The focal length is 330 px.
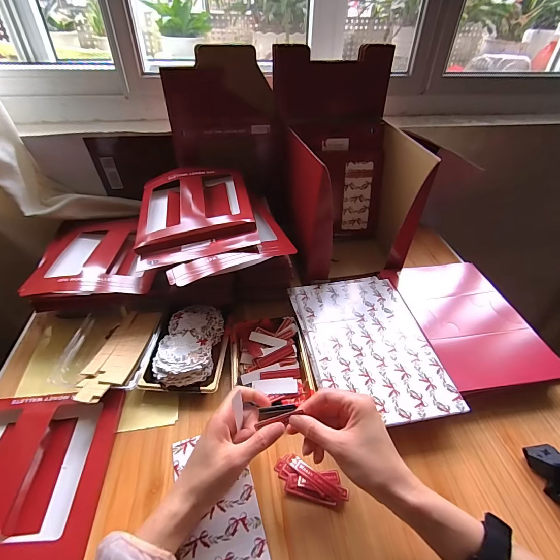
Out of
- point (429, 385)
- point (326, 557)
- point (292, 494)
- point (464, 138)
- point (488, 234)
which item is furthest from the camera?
point (488, 234)

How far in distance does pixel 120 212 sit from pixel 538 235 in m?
1.506

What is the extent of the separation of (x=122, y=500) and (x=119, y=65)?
0.737 metres

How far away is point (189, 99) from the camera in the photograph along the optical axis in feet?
2.008

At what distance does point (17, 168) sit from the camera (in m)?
0.613

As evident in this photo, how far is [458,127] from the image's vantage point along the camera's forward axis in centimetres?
75.3

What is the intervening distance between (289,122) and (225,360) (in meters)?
0.478

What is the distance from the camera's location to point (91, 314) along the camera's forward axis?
0.544 m

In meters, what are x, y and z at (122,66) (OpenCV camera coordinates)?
(-0.308, -0.418, 0.649)

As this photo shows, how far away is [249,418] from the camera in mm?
391

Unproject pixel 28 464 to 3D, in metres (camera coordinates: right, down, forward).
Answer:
(-0.298, 0.219, 0.395)

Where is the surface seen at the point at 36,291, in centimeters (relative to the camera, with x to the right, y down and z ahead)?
(-38.0, 1.7, 51.9)

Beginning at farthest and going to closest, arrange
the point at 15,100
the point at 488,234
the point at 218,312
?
1. the point at 488,234
2. the point at 15,100
3. the point at 218,312

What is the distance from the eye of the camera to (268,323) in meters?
0.553

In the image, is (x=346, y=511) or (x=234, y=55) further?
(x=234, y=55)

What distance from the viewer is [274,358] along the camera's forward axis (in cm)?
50.4

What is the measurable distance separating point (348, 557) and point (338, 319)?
0.297 meters

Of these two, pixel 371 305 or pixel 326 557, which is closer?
pixel 326 557

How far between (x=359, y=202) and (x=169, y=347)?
491 mm

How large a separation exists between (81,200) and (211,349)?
43.0cm

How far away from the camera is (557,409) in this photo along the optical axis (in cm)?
46.4

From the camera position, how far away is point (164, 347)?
1.606ft

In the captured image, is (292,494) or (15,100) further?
(15,100)
